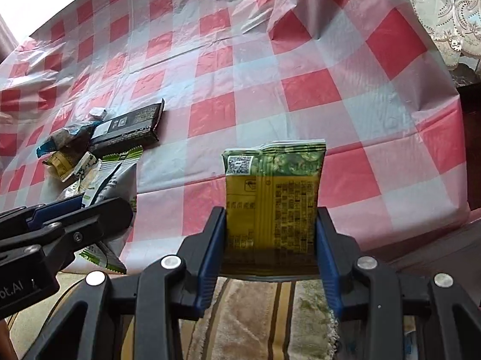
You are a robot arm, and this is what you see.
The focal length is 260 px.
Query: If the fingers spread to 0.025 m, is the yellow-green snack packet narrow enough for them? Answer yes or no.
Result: no
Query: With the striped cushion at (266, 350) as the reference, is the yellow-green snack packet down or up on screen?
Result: up
